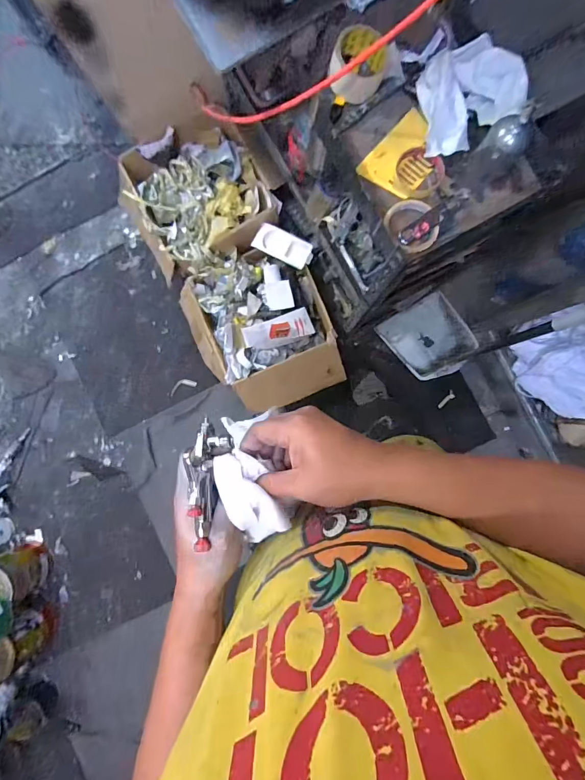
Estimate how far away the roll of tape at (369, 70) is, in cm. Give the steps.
Endpoints: (358, 23), (358, 105)
Real size ≈ 13.5 cm
Size in the image = 105 - 23 = 82 px
Focal length ≈ 380 px
Depth = focal length × real size / size in the image = 380 × 13.5 / 82 = 62.6 cm
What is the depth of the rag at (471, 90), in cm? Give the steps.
Endpoints: (468, 42), (468, 149)
Real size ≈ 17.8 cm
Size in the image = 149 - 42 = 107 px
Depth = focal length × real size / size in the image = 380 × 17.8 / 107 = 63.2 cm
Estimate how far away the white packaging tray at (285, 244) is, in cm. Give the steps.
Endpoints: (256, 233), (311, 259)
Real size ≈ 17.9 cm
Size in the image = √((311 - 256)² + (259 - 233)²) = 61 px
Depth = focal length × real size / size in the image = 380 × 17.9 / 61 = 111.5 cm
